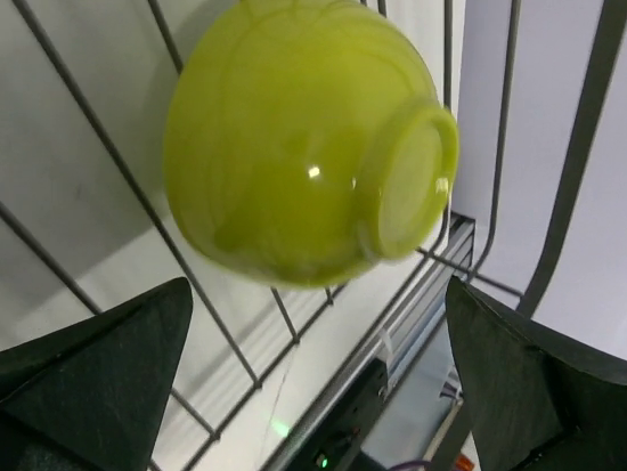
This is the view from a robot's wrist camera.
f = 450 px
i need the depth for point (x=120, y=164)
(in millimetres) 152
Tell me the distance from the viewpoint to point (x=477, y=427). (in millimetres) 117
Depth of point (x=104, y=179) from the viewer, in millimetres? 150
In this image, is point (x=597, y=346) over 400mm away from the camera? yes
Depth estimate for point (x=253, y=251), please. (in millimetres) 143
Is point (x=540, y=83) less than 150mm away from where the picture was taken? no
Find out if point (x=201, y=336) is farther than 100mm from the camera yes
